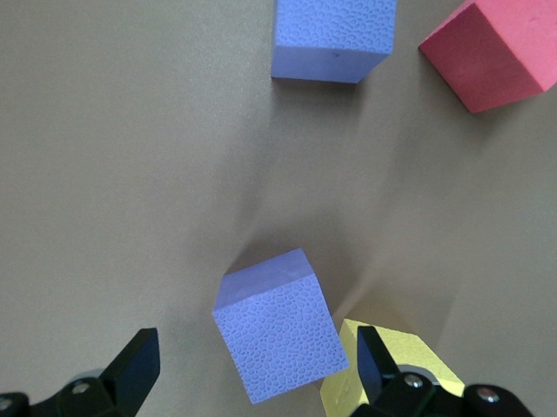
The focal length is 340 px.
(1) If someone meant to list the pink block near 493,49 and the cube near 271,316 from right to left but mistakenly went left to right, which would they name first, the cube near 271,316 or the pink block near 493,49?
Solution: the cube
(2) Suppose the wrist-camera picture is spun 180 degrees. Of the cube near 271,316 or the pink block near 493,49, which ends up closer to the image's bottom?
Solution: the pink block
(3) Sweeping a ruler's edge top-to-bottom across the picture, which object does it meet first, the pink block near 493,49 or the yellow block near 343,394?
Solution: the pink block
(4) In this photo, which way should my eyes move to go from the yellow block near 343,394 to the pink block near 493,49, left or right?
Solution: right
